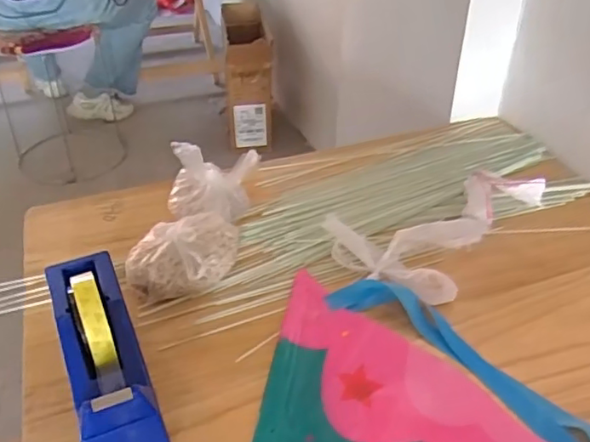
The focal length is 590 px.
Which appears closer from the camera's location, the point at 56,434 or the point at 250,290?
the point at 56,434

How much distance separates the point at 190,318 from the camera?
0.679 m

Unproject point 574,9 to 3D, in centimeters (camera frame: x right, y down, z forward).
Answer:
(41.0, -31.1, 87.8)

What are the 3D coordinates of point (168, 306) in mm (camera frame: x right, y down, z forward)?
(-150, 102, 697)

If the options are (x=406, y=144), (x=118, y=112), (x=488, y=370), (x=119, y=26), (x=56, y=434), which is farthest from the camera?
(x=118, y=112)

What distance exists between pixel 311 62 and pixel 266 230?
4.410ft

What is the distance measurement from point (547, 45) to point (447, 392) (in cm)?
61.3

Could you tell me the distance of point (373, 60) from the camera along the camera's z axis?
1272mm

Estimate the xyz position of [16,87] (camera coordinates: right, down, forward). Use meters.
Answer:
(-1.189, -0.572, 2.492)

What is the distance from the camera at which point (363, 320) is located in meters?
0.660

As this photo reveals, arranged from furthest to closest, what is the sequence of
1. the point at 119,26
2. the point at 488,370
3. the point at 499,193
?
the point at 119,26 > the point at 499,193 > the point at 488,370

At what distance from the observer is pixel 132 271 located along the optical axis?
69.3 cm

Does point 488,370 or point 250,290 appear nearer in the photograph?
point 488,370

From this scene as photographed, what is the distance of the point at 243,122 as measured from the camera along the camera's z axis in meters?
1.915

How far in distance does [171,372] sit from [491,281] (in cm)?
39.5

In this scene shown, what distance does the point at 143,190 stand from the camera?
889 millimetres

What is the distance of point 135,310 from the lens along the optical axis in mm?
685

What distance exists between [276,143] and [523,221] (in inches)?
57.26

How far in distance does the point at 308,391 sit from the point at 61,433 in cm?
23.6

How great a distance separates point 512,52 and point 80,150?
4.586 ft

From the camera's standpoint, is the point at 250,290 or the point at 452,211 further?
the point at 452,211

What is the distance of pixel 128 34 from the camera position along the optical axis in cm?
198.8

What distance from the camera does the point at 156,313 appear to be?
68.3 cm
